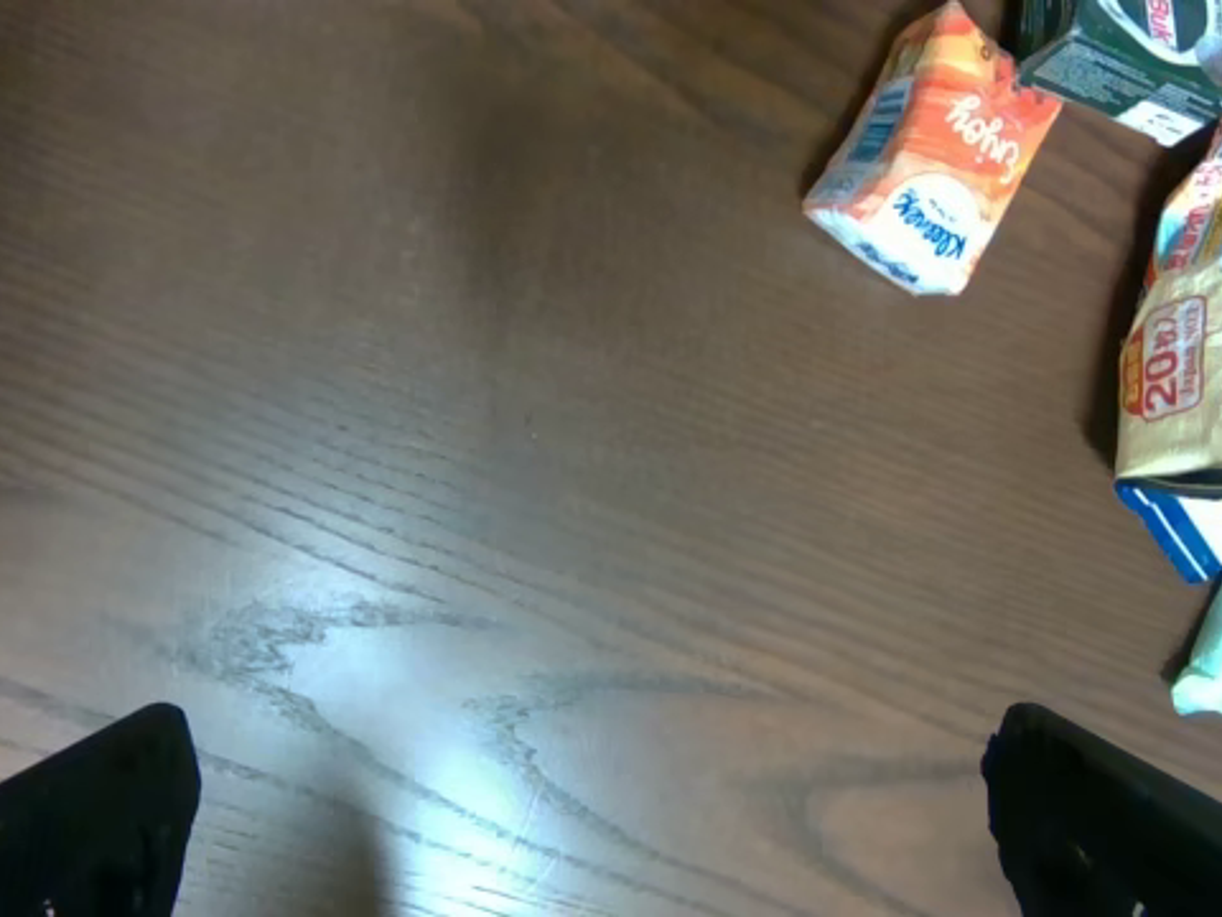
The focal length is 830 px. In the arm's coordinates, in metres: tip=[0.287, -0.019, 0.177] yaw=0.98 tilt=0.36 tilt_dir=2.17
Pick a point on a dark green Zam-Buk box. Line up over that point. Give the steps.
Dark green Zam-Buk box: at (1134, 59)
Spot straight below the gripper: (503, 493)
Error right in the image ≈ 0.180 m
Error up in the image ≈ 0.133 m
Image right, in the arm's axes = (cos(yaw), sin(yaw)) = (cos(0.98), sin(0.98)) = (0.557, 0.830)
Image up, in the arm's axes = (-sin(yaw), cos(yaw)) = (-0.830, 0.557)
Move = error right × image right + error up × image up = 0.180 × (0.557, 0.830) + 0.133 × (-0.830, 0.557) = (-0.010, 0.223) m
Goal = tip + move = (0.287, -0.019) + (-0.010, 0.223) = (0.277, 0.204) m
Distance to move = √((-0.010)² + 0.223²) = 0.223 m
Already lined up (within 0.02 m)? 0.223 ≥ 0.02, so no
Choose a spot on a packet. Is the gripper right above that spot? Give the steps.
Packet: at (915, 189)
Spot straight below the gripper: (503, 493)
Error right in the image ≈ 0.121 m
Error up in the image ≈ 0.097 m
Image right, in the arm's axes = (cos(yaw), sin(yaw)) = (cos(0.98), sin(0.98)) = (0.557, 0.830)
Image up, in the arm's axes = (-sin(yaw), cos(yaw)) = (-0.830, 0.557)
Move = error right × image right + error up × image up = 0.121 × (0.557, 0.830) + 0.097 × (-0.830, 0.557) = (-0.013, 0.154) m
Goal = tip + move = (0.287, -0.019) + (-0.013, 0.154) = (0.274, 0.135) m
Distance to move = √((-0.013)² + 0.154²) = 0.155 m
Lined up (within 0.02 m)? 0.155 ≥ 0.02, so no
